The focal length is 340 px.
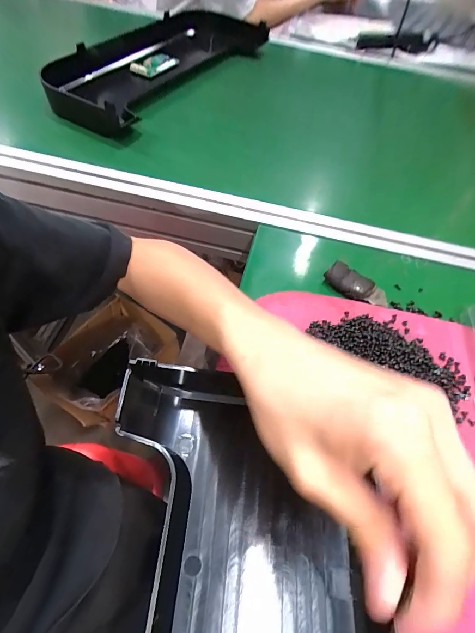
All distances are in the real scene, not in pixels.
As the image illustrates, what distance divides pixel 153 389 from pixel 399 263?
31.8 cm

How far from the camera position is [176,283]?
0.26 meters

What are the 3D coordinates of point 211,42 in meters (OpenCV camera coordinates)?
(-0.062, -0.646, 0.799)

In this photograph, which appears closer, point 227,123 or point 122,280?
point 122,280

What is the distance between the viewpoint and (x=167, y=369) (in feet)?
0.86

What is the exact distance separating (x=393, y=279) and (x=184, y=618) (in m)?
0.36

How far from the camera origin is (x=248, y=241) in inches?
18.76

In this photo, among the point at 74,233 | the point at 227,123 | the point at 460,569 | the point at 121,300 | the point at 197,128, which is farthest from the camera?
the point at 121,300

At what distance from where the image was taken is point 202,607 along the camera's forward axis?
0.701ft

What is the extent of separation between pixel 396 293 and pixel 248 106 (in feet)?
1.43

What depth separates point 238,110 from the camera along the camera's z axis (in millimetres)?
627

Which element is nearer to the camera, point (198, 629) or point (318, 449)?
point (318, 449)

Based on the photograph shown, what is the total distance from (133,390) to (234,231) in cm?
27.6

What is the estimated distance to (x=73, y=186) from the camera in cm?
47.6

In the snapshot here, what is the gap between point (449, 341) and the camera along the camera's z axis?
0.34 metres

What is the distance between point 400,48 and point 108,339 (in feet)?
3.45

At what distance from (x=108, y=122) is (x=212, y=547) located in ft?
1.81

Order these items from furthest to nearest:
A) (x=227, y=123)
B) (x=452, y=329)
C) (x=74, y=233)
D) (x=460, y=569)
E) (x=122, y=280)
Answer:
1. (x=227, y=123)
2. (x=452, y=329)
3. (x=122, y=280)
4. (x=74, y=233)
5. (x=460, y=569)

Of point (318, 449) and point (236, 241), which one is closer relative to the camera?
point (318, 449)

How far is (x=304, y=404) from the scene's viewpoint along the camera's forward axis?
14.5cm

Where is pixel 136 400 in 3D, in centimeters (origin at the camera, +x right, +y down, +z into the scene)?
(-8.0, 6.7, 26.9)

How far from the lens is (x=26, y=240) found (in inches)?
10.12

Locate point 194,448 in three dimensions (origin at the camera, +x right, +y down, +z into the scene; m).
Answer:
(-0.034, 0.105, 0.271)
